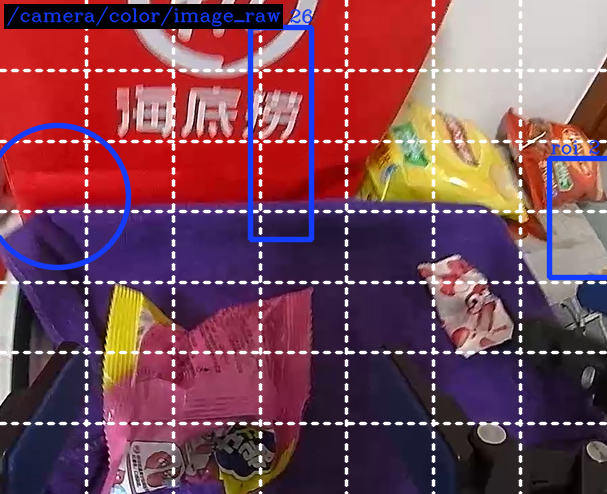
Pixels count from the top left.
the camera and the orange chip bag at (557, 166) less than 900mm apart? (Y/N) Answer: Y
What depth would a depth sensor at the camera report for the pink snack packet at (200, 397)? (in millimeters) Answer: 133mm
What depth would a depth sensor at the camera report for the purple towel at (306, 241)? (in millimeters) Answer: 260mm
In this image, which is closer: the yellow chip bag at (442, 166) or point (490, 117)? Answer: the yellow chip bag at (442, 166)
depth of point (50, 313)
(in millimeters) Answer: 174mm
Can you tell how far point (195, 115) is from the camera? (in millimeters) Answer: 198mm
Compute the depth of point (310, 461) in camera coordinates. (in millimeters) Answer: 189mm
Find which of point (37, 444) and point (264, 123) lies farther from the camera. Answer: point (264, 123)
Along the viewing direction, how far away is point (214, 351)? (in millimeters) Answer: 150mm
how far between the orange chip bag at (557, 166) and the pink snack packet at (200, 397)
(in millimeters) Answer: 465mm
